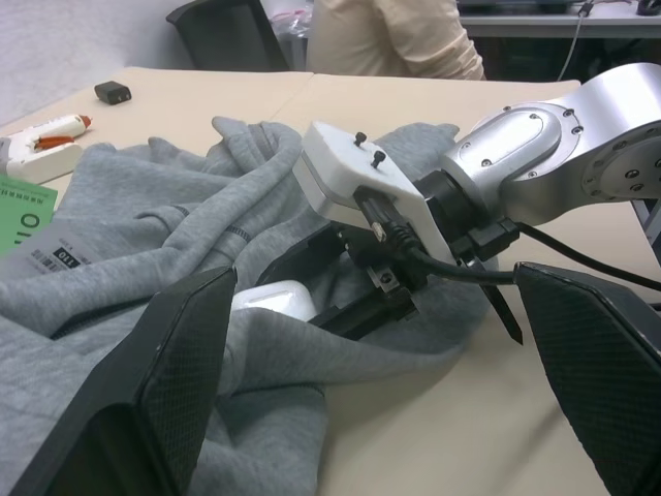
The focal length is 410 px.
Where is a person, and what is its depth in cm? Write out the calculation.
Location: (394, 37)
Edge pixels: (308, 34), (471, 40)
Span in pixels = √((471 − 308)² + (40 − 34)²) = 163 px
Physical span ≈ 34.0 cm
Distance from the camera = focal length × physical span ÷ span in pixels = 410 × 34.0 ÷ 163 = 85.5 cm
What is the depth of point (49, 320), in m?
0.20
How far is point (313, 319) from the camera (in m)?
0.22
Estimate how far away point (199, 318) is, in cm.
7.7
